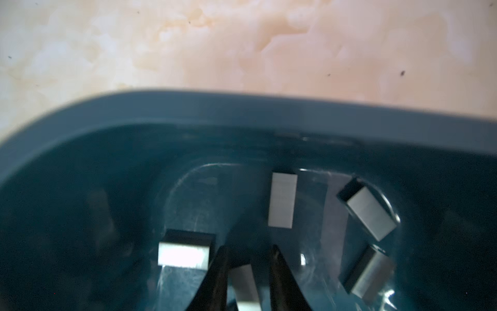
How broad is the staples at (282,199)?
About 1.3 centimeters.
Actual length of the staples at (282,199), please.
It's 2.7 centimeters long.
